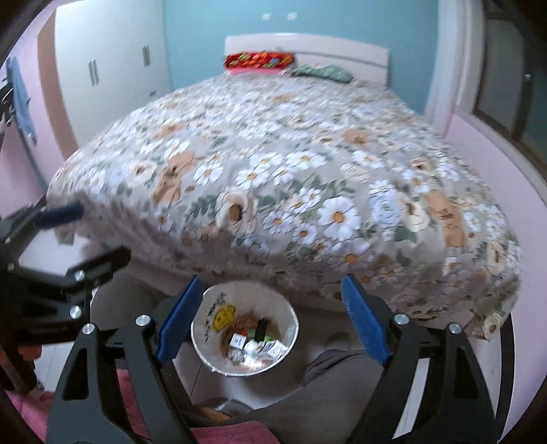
The trash located at x=258, y=345 has a depth from the camera of 59 cm.
From where the picture was taken, the point at x=109, y=109 is about 146 cm away.
From the viewpoint of this photo, the point at x=211, y=383 is 55 cm away.
The distance from the camera to the point at x=235, y=165 is 42 cm.
From the trash located at x=258, y=345 to the point at x=235, y=165 it is 54 cm.
Along the camera's viewing axis, the point at x=303, y=201 is 36 cm out.
